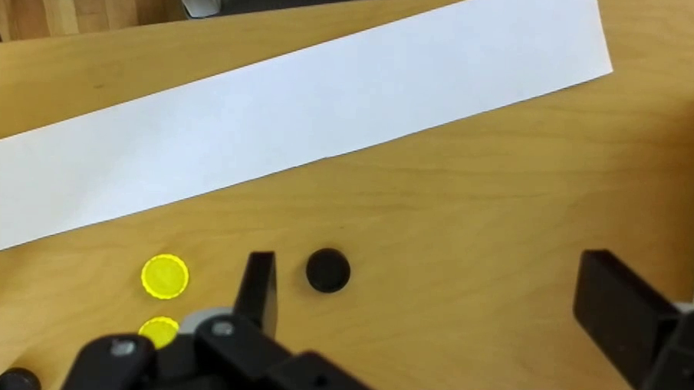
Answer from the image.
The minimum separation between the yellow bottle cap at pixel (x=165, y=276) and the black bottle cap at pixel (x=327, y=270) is 3.3 inches.
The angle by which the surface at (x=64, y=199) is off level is 0°.
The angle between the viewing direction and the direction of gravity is 10°.
